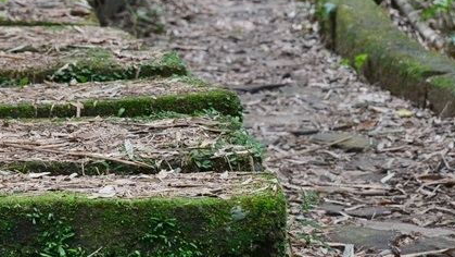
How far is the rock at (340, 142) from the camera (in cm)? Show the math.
Edges: (310, 138), (371, 144)
True span ~ 21.9 cm
Span in the image = sqrt((371 - 310)**2 + (144 - 138)**2) = 61 px
Focal length ~ 1050 px
Depth = focal length * true span / span in the image = 1050 * 21.9 / 61 = 377.0 cm
